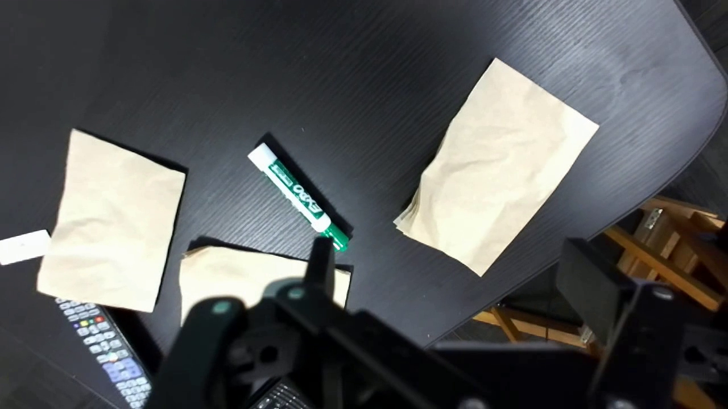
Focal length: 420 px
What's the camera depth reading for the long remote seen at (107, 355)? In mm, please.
448 mm

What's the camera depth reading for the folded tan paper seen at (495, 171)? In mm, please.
360 mm

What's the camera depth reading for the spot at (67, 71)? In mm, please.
354 mm

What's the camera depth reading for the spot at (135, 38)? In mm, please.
340 mm

